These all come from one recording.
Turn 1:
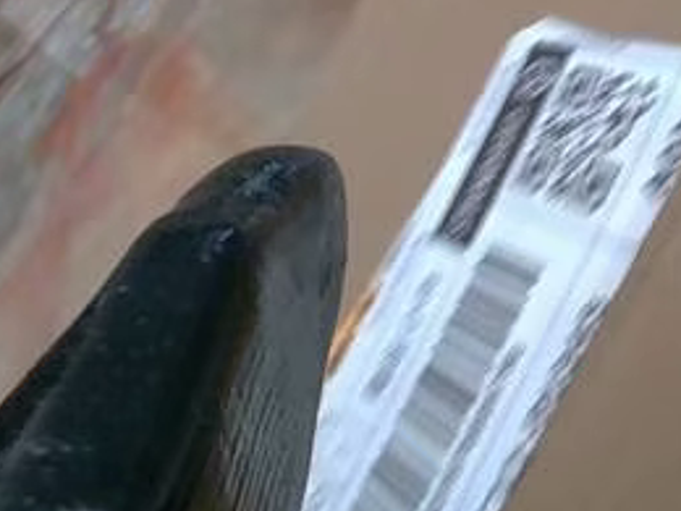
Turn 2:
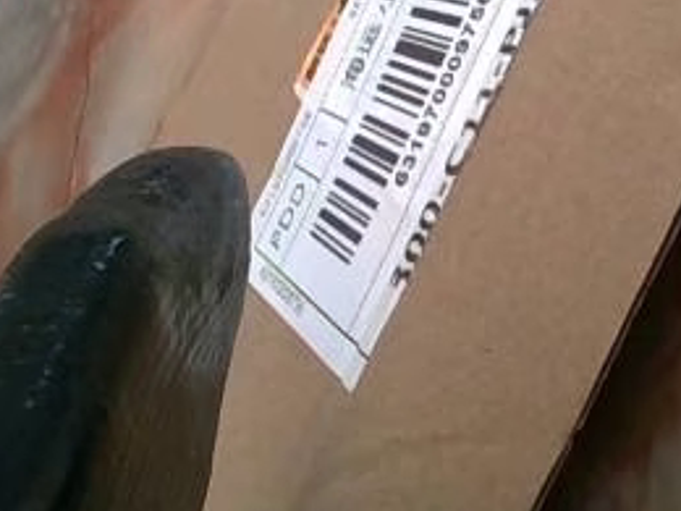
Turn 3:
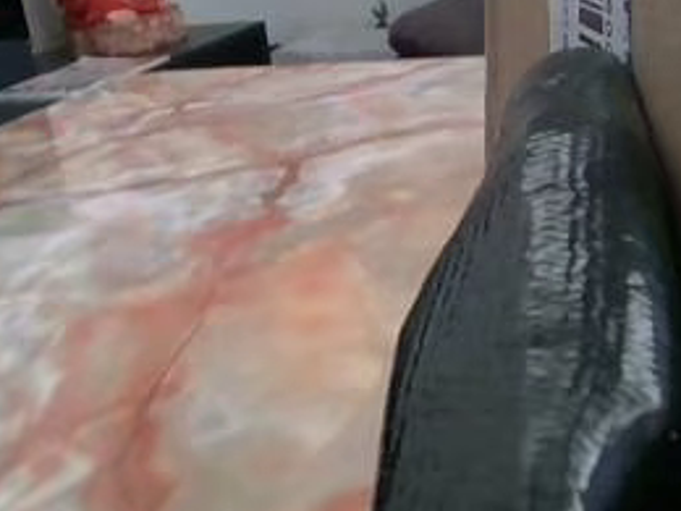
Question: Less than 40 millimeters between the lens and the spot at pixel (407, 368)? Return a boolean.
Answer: false

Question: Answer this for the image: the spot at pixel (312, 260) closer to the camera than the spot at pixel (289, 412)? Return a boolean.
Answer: false

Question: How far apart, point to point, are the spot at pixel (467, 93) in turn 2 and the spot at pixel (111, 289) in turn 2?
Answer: 75 millimeters

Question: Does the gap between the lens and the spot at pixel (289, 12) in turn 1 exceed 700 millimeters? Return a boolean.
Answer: false

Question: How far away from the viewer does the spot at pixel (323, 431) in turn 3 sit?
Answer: 385 millimeters

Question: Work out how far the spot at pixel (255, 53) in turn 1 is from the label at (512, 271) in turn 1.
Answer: 198 millimeters

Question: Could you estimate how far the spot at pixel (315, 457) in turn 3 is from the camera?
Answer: 369 millimeters

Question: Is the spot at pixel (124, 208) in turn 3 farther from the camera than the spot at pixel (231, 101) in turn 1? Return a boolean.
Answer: true

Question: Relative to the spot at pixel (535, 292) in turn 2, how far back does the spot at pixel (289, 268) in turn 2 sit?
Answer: 52 millimeters

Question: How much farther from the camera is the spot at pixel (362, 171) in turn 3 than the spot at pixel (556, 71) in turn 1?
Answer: 486 millimeters

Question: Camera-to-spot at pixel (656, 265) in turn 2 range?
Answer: 97 millimeters

